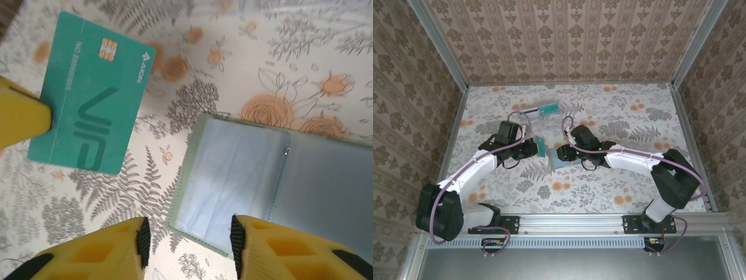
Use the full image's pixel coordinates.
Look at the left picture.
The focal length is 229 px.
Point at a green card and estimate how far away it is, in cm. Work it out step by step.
Location: (86, 97)
Edges: (76, 167), (108, 29)
Apparent size = √((108 − 76)² + (167 − 29)²) = 142 px
True size ≈ 8.2 cm
Distance from the camera = focal length × true size / apparent size = 229 × 8.2 / 142 = 13.2 cm
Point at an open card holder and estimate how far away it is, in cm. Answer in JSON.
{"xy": [262, 181], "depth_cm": 16.6}
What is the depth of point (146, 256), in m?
0.087
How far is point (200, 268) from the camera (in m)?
0.177
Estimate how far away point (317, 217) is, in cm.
14.7
